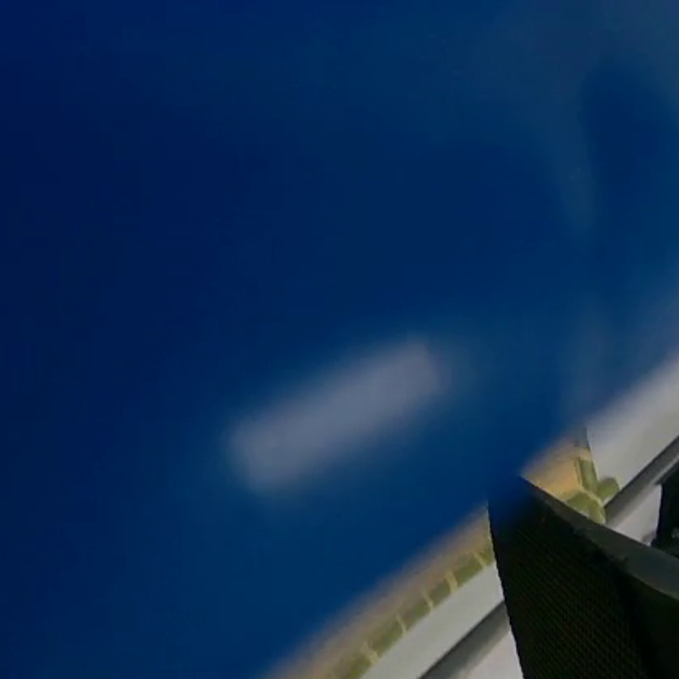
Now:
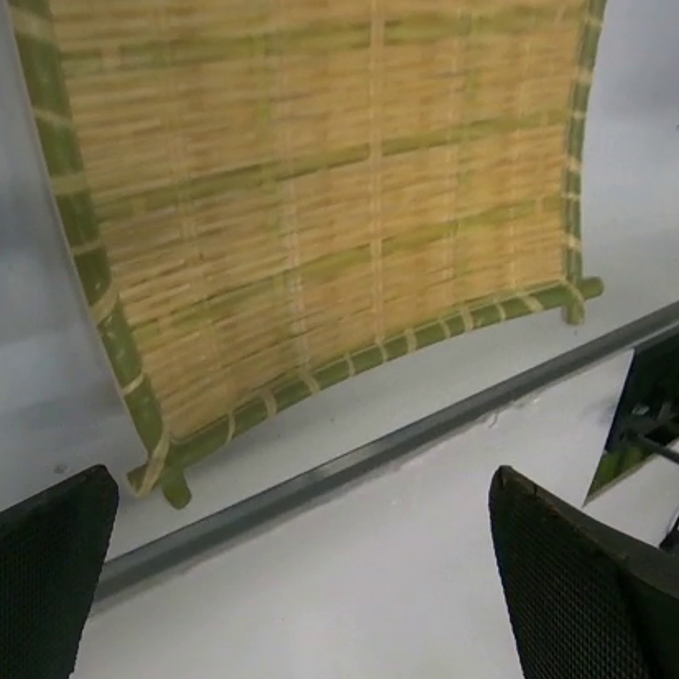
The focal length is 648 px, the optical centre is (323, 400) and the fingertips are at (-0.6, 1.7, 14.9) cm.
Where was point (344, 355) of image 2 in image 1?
[395, 618]
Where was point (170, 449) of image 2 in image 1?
out of view
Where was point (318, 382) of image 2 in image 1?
[376, 651]
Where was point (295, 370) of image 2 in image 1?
[354, 651]
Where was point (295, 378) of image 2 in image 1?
[356, 656]
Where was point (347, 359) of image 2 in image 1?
[399, 619]
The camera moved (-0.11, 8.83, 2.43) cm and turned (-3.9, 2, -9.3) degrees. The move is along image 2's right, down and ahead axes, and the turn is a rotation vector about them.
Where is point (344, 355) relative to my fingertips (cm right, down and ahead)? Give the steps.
In image 1: (395, 618)
Lens distortion: small
Without the rotation = (395, 618) rotated by (3.9, -2, 9.3) degrees = (339, 576)
Disparity in y = 576 - 355 = 221 px
Pixels from centre = 576 - 400 = 176 px
Depth = (focal length · move down - pixels from centre · move ahead) / disparity = (648 · 8.83 - 176 · 2.43) / 221 = (5721.84 - 427.68) / 221 = 5294.16 / 221 = 24.0 cm
Right of the camera = (x - centre x) · depth / focal length = (344 - 323) · 24.0 / 648 = 0.8 cm
Down from the camera = (y - centre y) · depth / focal length = (355 - 400) · 24.0 / 648 = -1.7 cm
Offset = (right, down, depth) - fingertips = (0.8, -1.7, 24.0) - (-0.6, 1.7, 14.9) = (1.4, -3.4, 9.1) cm
Between the fingers? no
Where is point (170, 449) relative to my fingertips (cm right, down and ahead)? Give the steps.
In image 1: out of view, so can't triangulate
Depth by eye ≈ 19.2 cm
Right of the camera = (x - centre x) · depth / focal length = (170 - 323) · 19.2 / 648 = -4.5 cm
Down from the camera = (y - centre y) · depth / focal length = (449 - 400) · 19.2 / 648 = 1.5 cm
Offset = (right, down, depth) - fingertips = (-4.5, 1.5, 19.2) - (-0.6, 1.7, 14.9) = (-3.9, -0.2, 4.3) cm
Between the fingers? no
